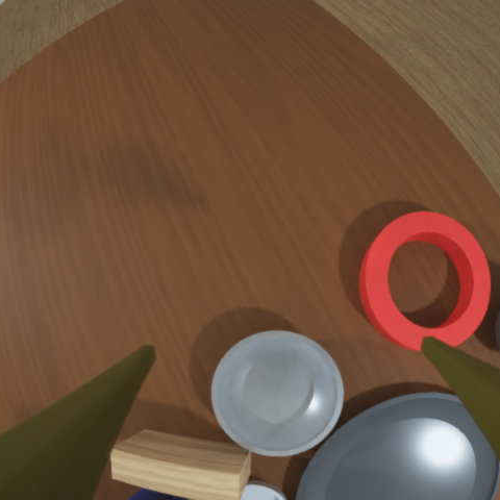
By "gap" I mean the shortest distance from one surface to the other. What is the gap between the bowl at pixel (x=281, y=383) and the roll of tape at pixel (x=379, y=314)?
1.7 inches.
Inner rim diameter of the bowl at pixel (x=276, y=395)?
3.3 inches.
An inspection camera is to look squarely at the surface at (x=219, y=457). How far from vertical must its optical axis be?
90°.
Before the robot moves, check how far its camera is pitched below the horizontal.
73°.
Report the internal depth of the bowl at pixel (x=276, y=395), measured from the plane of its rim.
0.9 inches.
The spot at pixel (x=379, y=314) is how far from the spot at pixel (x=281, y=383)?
3.6 inches.
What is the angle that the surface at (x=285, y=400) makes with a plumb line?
90°.
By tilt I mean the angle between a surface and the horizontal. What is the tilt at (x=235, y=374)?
48°.
